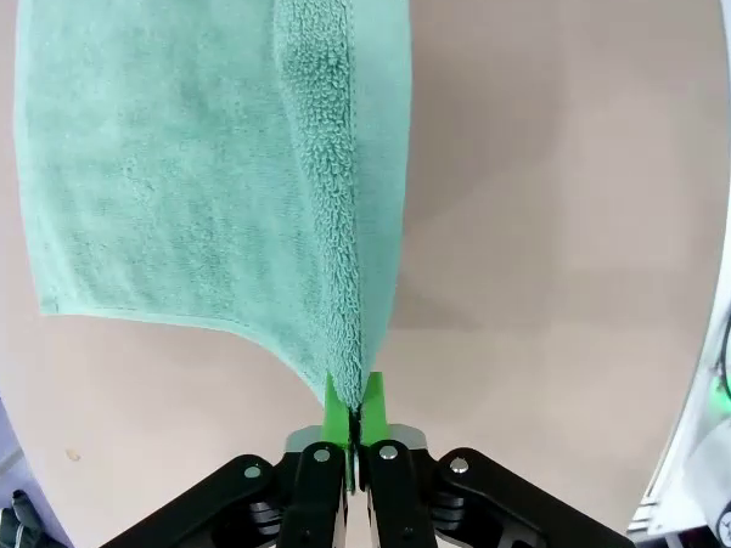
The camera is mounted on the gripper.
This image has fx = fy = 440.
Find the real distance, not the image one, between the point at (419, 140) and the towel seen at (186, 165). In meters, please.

Approximately 0.130 m

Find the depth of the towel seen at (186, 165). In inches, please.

Approximately 9.2 in

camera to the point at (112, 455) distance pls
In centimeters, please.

Approximately 32.1 cm

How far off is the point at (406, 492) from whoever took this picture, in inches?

Approximately 3.5 in

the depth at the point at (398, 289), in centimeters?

Approximately 23.5 cm

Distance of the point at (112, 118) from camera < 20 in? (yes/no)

Yes

